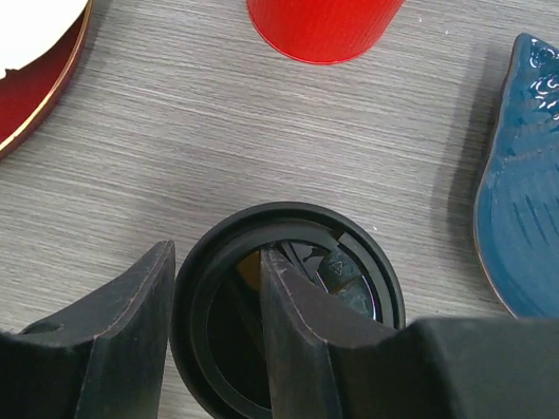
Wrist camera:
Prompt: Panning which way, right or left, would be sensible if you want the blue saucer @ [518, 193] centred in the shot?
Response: right

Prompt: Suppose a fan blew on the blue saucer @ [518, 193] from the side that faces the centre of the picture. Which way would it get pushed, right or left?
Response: right

